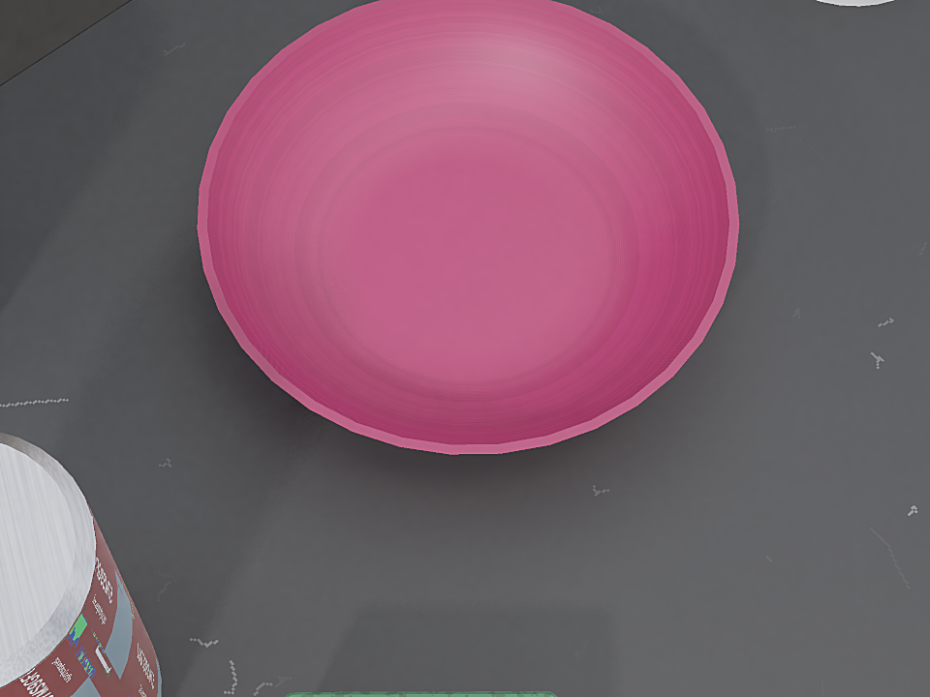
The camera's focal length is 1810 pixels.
> How far does the camera sit from the bowl near (x=468, y=223)? Answer in a sentence.
The bowl near (x=468, y=223) lies at roughly 587 millimeters from the camera.
> Distance of point (x=729, y=222) relative to the bowl near (x=468, y=223)? Answer in a sentence.
The bowl near (x=468, y=223) and point (x=729, y=222) sit about 86 millimeters from each other.
> Point (x=130, y=584): more than 1000 millimeters from the lens or not? Answer yes or no.
No
> If I drew a straight line from point (x=811, y=476) to point (x=292, y=235), how long would it be? Answer in a sentence.
As the crow flies, point (x=811, y=476) to point (x=292, y=235) is 179 millimeters.
> What's the depth of point (x=729, y=222) in this frame? Answer in a sentence.
The distance between the camera and point (x=729, y=222) comes out to 555 millimeters.
> At what distance from the camera does point (x=191, y=377) appear? Answer in a sentence.
The distance between the camera and point (x=191, y=377) comes out to 565 millimeters.
> Any idea how far point (x=605, y=386) is from point (x=191, y=377)? Answer in a sentence.
A string stretched from point (x=605, y=386) to point (x=191, y=377) would measure 129 millimeters.
> Given 1200 millimeters, is point (x=292, y=235) nearer the camera than that? Answer yes or no.
Yes
